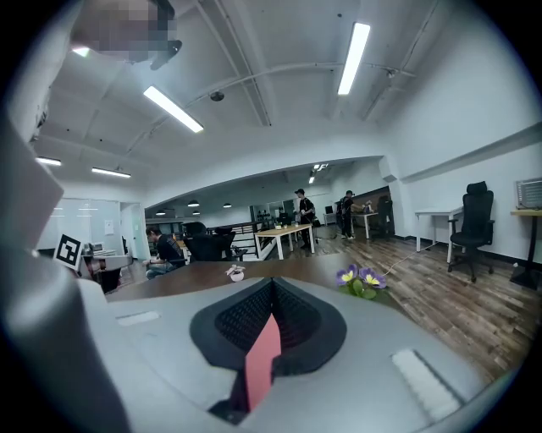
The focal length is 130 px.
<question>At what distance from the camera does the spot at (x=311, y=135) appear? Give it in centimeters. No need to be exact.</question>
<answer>Approximately 266 cm.</answer>
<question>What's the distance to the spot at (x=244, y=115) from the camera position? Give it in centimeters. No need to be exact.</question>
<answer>Approximately 251 cm.</answer>
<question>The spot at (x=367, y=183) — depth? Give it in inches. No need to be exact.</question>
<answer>Approximately 141 in.</answer>
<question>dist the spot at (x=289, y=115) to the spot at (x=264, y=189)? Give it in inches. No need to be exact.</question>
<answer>Approximately 117 in.</answer>
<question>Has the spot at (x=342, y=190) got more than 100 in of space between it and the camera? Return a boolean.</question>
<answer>True</answer>
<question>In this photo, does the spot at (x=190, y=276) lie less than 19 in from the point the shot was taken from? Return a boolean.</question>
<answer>False</answer>
